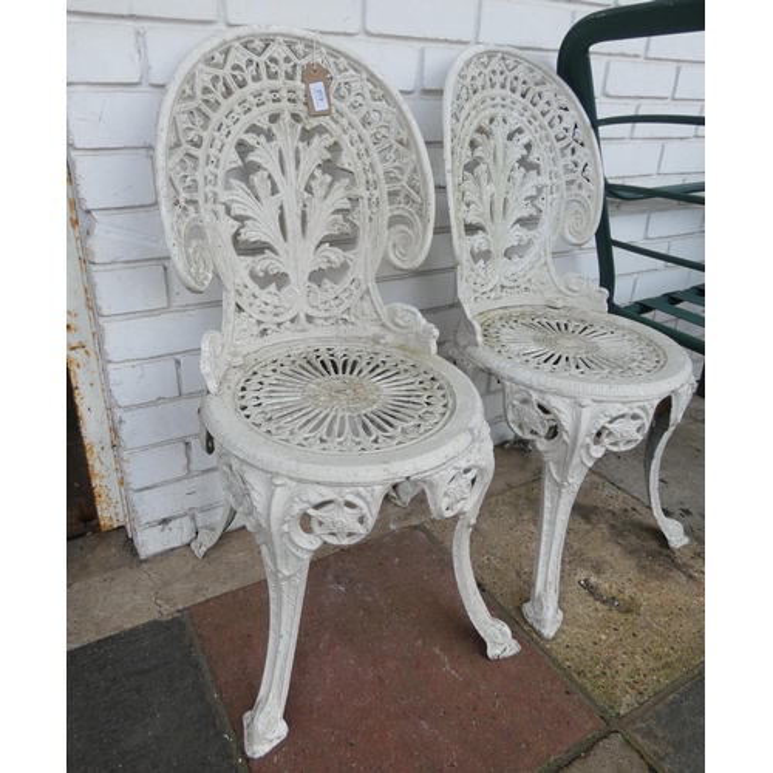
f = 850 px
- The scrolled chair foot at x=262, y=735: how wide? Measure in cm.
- 5.1 centimetres
